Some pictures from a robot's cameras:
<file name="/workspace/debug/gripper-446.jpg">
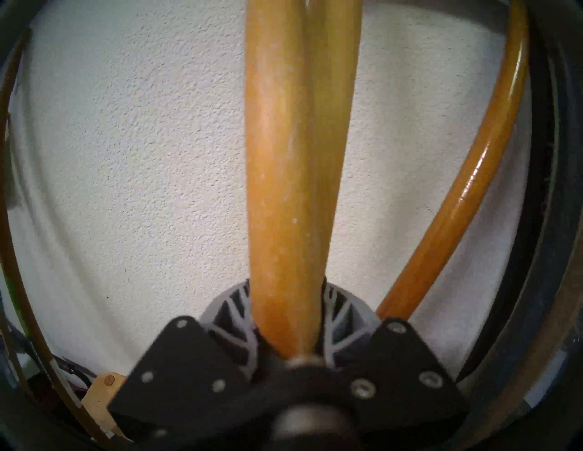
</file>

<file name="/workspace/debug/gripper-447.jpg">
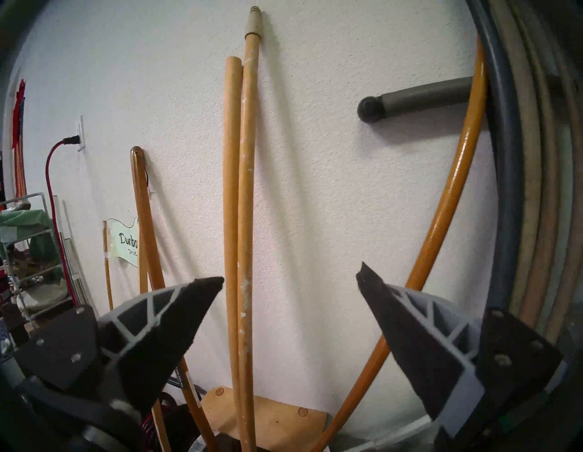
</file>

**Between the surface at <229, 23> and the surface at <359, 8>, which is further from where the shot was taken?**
surface at <229, 23>

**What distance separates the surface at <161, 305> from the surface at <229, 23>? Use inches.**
20.4

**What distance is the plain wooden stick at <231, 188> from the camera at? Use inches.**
14.7

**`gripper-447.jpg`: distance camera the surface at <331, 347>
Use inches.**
18.3

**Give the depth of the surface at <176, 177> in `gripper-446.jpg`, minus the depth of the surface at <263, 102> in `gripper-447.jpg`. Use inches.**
-5.9

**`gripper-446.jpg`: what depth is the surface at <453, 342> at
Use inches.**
12.1

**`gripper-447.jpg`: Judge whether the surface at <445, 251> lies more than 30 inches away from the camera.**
Nope.

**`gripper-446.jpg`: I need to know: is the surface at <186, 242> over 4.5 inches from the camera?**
Yep.

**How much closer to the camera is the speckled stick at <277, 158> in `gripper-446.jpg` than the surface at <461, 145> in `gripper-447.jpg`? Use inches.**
6.7

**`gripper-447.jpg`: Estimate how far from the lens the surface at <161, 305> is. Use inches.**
3.0

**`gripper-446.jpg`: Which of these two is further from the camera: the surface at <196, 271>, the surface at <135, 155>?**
surface at <196, 271>

